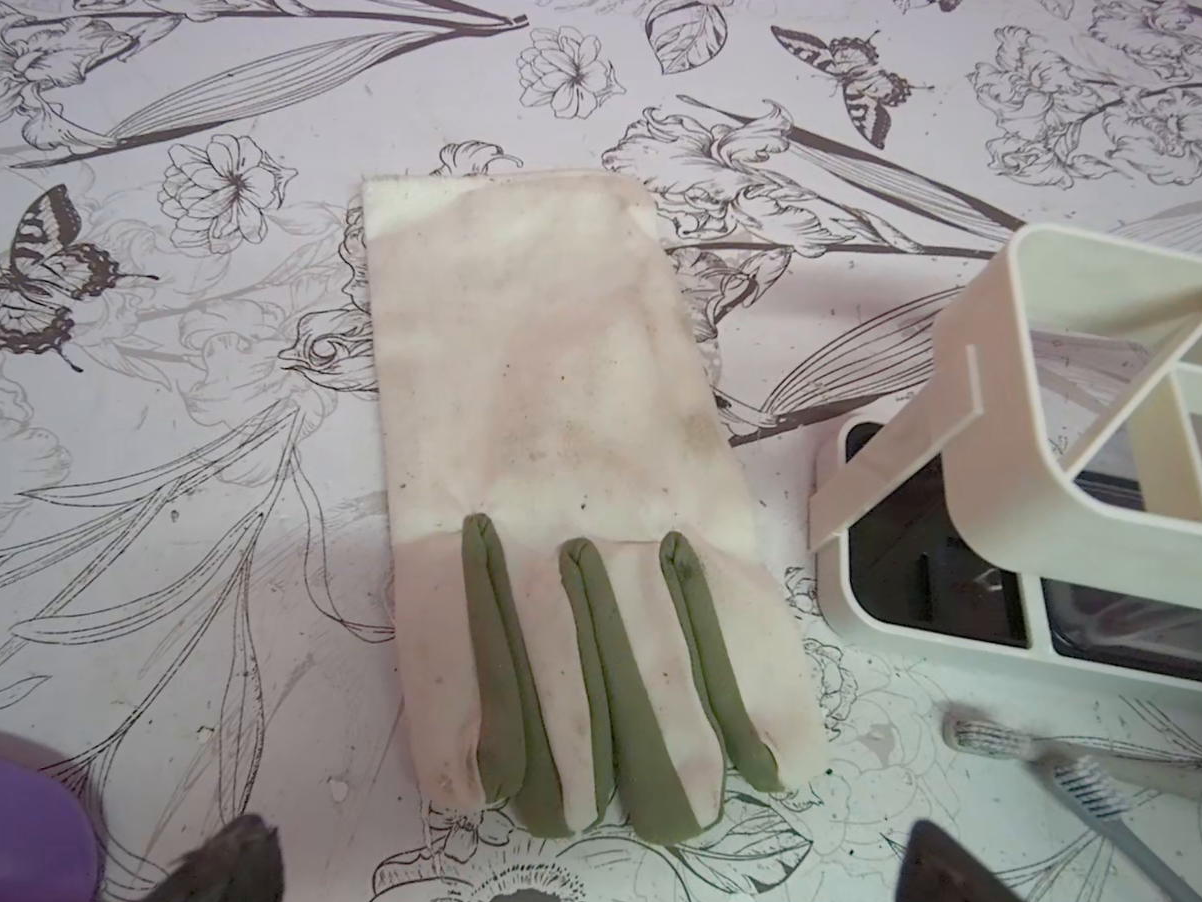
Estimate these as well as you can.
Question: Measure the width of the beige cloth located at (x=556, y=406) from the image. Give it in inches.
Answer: I'd estimate 5.1 in.

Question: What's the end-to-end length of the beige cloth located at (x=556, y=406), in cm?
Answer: 24.0 cm.

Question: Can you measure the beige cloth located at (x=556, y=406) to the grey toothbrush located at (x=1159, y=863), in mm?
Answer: approx 250 mm

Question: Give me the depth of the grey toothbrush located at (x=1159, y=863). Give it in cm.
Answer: The depth is 22.3 cm.

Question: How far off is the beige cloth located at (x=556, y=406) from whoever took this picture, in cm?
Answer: Approximately 25.2 cm.

